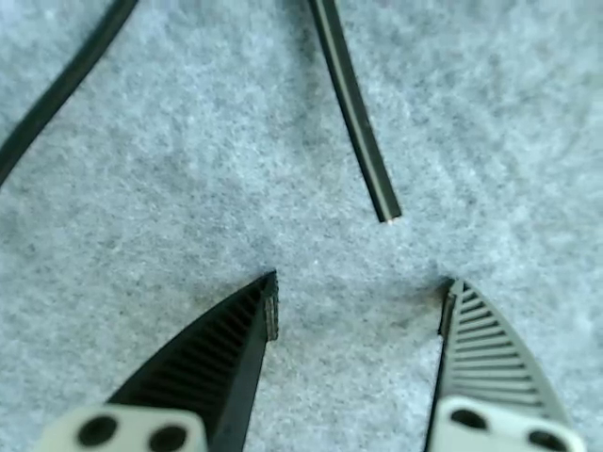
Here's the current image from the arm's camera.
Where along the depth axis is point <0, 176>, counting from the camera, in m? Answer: 0.090m.
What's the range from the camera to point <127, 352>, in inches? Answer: 5.6in.
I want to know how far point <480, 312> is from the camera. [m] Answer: 0.105m.
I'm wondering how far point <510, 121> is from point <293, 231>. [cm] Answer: 5.6cm.
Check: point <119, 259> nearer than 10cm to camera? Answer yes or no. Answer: No.
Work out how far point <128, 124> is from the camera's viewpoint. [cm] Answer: 10.0cm.
